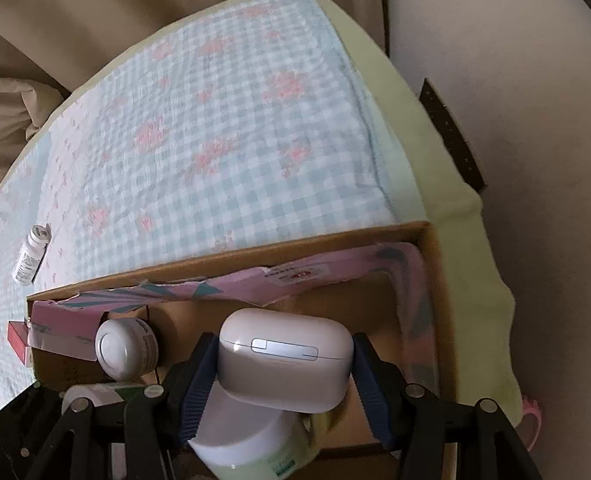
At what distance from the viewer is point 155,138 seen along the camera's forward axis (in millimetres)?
263

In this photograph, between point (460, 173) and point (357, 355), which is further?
point (460, 173)

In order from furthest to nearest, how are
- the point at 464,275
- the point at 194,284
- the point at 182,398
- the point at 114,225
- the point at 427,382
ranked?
1. the point at 114,225
2. the point at 464,275
3. the point at 194,284
4. the point at 427,382
5. the point at 182,398

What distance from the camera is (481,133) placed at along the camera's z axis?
12.39 inches

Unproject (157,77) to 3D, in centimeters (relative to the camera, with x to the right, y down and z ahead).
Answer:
(-19.3, -24.4, 29.9)

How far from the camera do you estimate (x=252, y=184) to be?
215 mm

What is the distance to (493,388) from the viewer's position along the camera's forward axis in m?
0.152

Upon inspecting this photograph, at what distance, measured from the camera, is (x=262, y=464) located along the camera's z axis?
9.6 centimetres

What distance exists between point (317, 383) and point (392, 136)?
7.45 inches

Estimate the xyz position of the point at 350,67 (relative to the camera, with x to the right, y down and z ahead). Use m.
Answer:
(0.057, -0.176, 0.227)

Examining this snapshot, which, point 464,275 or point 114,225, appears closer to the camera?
point 464,275

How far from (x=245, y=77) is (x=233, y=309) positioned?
0.240 metres

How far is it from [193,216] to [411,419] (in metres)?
0.217

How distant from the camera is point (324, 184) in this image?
0.656 ft

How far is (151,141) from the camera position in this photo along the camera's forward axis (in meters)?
0.264

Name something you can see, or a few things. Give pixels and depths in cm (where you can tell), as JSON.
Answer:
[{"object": "earbud charging case", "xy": [285, 357], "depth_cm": 9.7}, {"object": "pale green cream jar", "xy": [255, 452], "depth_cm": 9.5}, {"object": "small white pill bottle", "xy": [31, 254]}, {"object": "open cardboard box", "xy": [433, 277], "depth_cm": 8.6}]

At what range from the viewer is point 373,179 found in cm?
19.3

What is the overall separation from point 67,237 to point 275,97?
1.073 ft
